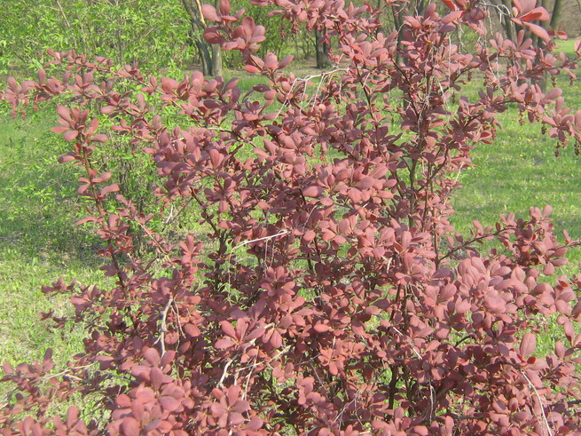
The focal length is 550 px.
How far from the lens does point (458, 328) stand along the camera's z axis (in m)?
1.41

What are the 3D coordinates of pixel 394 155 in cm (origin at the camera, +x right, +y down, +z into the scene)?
(33, -20, 174)

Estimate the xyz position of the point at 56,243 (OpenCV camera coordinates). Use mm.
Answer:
(-2405, 264, 5779)

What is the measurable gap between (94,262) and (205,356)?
398cm

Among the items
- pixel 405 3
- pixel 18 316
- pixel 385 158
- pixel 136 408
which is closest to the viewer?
pixel 136 408

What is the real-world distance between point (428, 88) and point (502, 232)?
61 centimetres

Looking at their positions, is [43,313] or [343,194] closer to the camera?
[343,194]

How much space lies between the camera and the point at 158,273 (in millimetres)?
4672

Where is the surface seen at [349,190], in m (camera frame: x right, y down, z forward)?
(0.16, -0.08, 1.50)

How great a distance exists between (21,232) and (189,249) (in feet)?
16.8

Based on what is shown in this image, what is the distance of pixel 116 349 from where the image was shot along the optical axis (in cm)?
180

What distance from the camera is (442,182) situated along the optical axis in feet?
7.11

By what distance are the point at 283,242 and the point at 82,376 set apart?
35.0 inches

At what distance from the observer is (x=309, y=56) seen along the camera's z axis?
30359mm

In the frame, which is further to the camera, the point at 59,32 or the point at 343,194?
the point at 59,32

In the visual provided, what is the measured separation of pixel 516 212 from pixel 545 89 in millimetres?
10083

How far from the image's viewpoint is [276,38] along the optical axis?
76.6 ft

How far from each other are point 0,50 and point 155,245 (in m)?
3.88

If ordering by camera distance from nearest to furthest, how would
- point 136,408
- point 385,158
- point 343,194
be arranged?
point 136,408, point 343,194, point 385,158

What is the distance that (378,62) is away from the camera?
6.03 ft

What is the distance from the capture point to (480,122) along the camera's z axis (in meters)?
1.80

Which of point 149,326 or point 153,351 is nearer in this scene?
point 153,351

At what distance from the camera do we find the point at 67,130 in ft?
5.60
